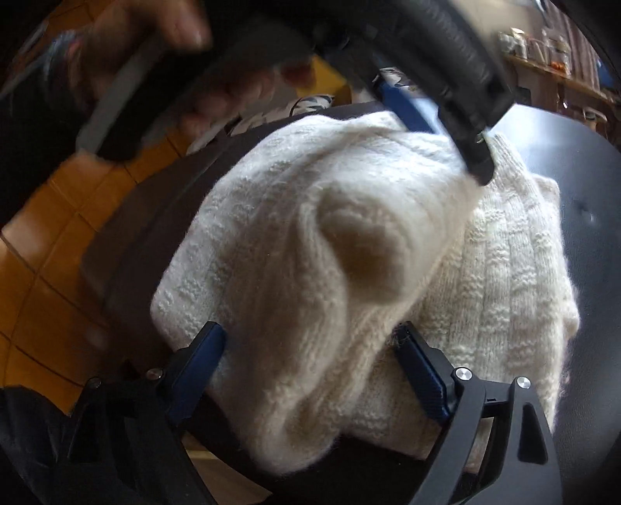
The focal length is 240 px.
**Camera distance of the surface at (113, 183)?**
Roughly 97.5 centimeters from the viewpoint.

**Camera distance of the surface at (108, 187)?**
Roughly 94.5 centimeters from the viewpoint.

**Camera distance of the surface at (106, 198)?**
Roughly 94.0 centimeters from the viewpoint.

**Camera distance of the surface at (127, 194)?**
Roughly 105.9 centimeters from the viewpoint.

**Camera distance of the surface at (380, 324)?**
Roughly 10.8 centimeters from the viewpoint.

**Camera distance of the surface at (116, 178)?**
Roughly 98.6 centimeters from the viewpoint.

